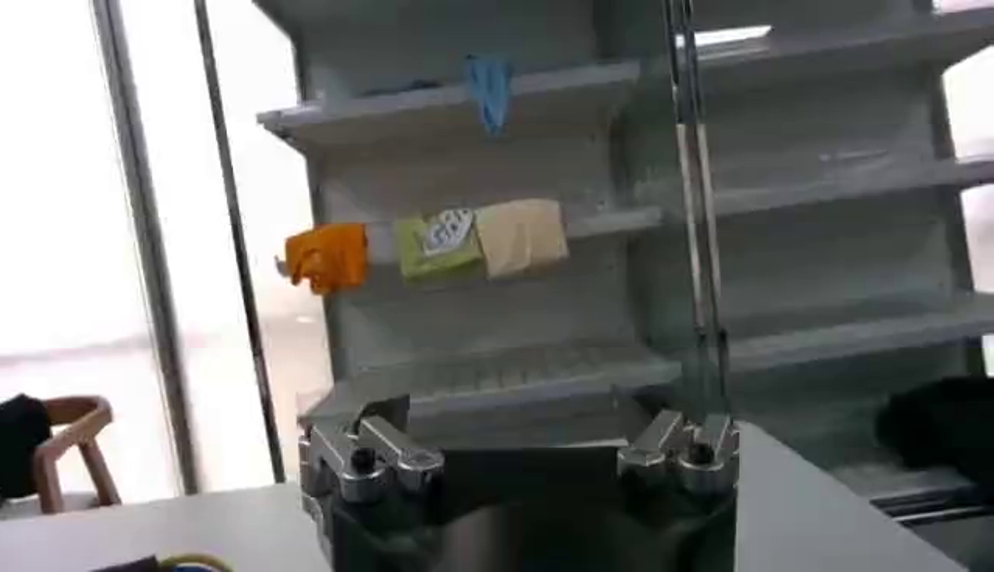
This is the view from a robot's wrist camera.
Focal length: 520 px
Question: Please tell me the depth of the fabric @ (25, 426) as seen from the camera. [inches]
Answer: 63.5

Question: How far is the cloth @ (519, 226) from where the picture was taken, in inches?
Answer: 46.1

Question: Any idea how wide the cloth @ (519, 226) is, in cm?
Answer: 19.3

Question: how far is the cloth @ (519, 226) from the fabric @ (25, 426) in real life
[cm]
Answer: 170.9

